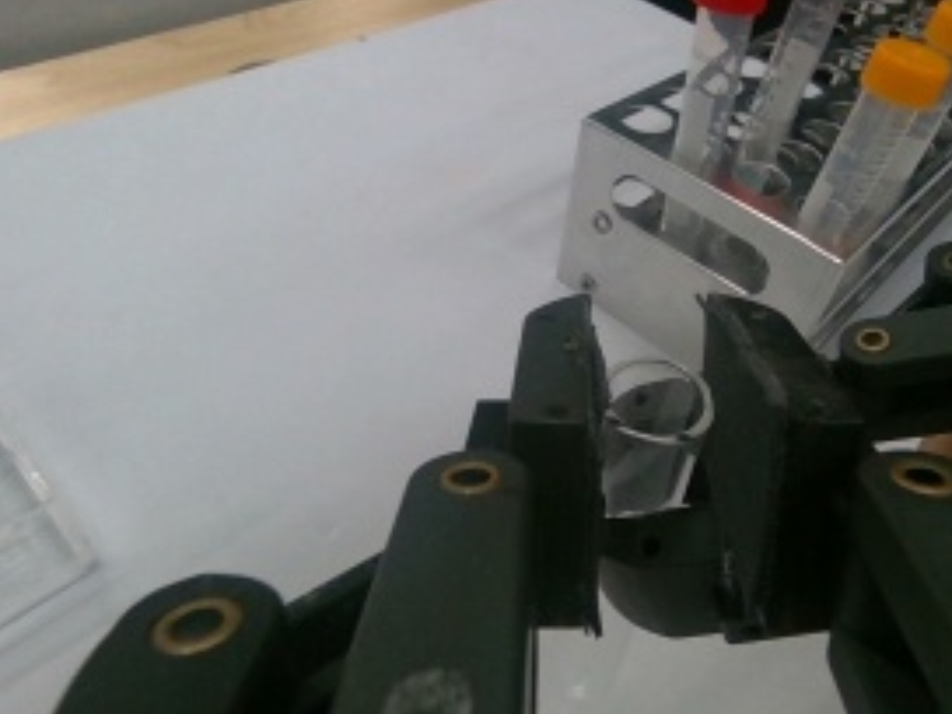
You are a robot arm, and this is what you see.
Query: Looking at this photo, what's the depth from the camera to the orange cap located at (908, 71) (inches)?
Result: It's about 7.7 in away.
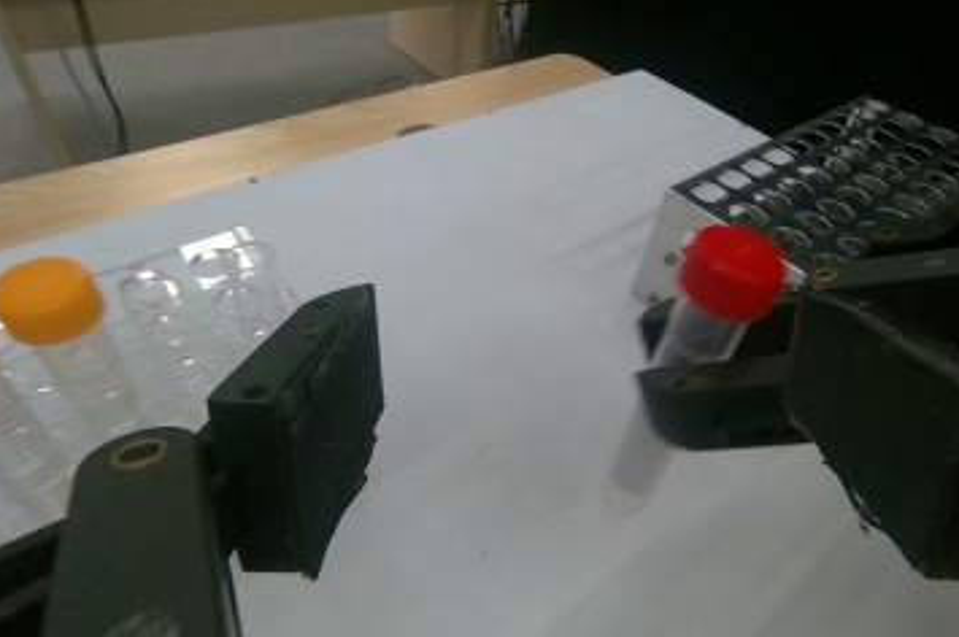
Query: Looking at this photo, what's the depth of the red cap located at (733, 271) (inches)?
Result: It's about 4.7 in away.
